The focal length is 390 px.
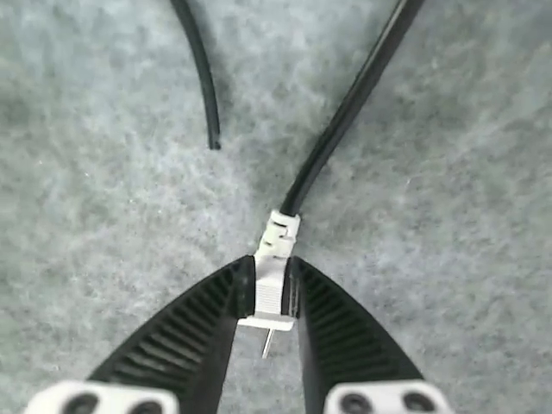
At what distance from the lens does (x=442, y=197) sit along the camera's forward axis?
12.4cm

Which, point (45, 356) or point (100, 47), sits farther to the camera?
point (45, 356)

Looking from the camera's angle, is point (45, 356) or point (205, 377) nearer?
point (205, 377)

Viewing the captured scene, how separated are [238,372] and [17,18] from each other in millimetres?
144

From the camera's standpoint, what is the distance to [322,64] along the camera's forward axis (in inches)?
4.30

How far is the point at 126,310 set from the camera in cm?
14.8

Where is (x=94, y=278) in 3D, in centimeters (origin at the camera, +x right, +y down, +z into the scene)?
(-6.4, 2.7, 14.3)

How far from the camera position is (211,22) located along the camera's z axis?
10.6cm

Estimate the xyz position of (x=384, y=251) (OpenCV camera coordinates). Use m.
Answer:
(0.038, 0.016, 0.133)

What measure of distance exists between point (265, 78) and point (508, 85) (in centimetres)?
6.8

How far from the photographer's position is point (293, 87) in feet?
0.368

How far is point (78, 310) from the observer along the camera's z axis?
0.486 feet

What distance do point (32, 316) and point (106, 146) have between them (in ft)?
0.253

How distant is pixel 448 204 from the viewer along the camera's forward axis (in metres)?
0.125

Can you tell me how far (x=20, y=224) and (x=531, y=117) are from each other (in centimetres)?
16.7

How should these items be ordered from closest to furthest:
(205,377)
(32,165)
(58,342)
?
(205,377) → (32,165) → (58,342)

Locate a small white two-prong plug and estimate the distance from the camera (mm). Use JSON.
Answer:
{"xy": [268, 288], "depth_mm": 129}

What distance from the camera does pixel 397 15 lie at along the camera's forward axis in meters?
0.102
